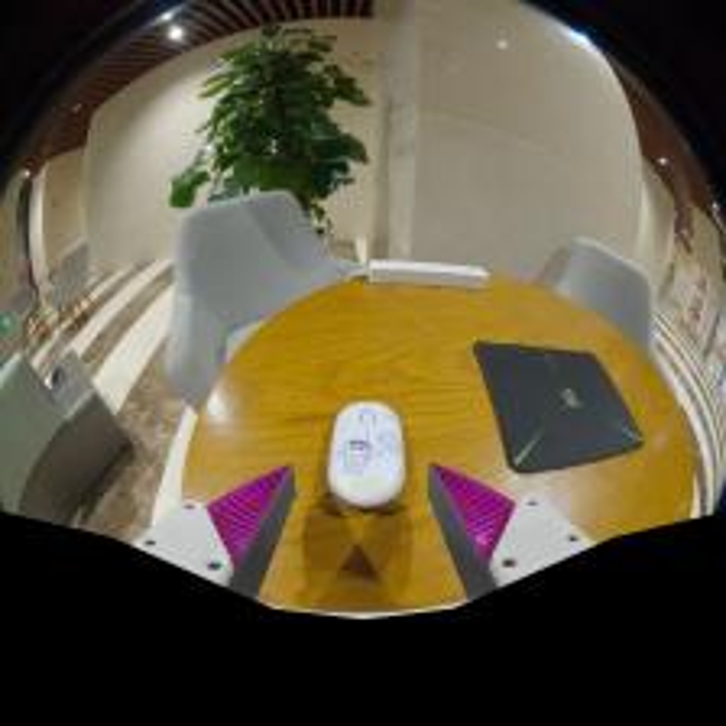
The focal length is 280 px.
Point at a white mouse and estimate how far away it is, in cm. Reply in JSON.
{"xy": [367, 465], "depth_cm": 20.5}
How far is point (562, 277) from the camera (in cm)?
87.6
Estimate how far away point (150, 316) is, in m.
1.898
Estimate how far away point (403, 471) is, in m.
0.209
